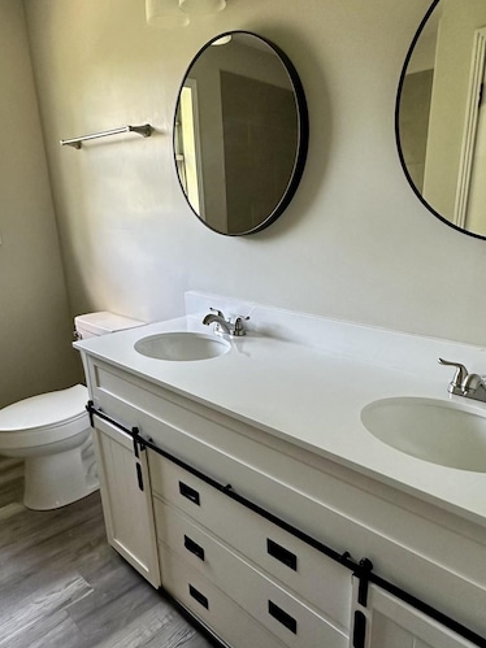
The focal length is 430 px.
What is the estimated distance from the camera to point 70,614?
1490 millimetres

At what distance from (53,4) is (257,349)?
2.06 m

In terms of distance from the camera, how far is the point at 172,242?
1948mm

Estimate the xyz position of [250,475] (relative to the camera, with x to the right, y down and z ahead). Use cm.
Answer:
(2, 37, 102)

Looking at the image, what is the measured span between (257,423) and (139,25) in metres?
1.73

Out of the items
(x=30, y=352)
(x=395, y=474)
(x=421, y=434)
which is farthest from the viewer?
(x=30, y=352)

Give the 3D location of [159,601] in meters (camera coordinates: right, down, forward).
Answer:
(-0.30, 1.01, 1.51)

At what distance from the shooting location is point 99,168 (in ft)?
7.47

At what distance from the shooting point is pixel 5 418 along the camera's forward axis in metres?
1.97

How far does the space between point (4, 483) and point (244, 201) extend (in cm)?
195

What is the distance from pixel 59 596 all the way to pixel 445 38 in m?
2.11

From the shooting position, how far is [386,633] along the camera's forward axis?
788 mm

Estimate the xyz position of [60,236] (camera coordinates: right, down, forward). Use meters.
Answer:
(-1.10, -0.52, 2.76)

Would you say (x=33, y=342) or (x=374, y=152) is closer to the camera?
(x=374, y=152)

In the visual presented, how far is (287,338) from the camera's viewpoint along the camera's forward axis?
1522 millimetres

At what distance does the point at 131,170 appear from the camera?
2.07m

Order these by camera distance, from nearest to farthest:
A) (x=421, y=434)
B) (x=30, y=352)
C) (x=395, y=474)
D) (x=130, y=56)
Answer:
(x=395, y=474), (x=421, y=434), (x=130, y=56), (x=30, y=352)

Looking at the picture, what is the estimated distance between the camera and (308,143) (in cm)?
138

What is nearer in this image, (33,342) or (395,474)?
(395,474)

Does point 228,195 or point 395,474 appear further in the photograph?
point 228,195

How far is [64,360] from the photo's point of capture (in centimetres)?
291

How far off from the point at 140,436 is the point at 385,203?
3.36 feet

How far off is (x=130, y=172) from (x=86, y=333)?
84cm
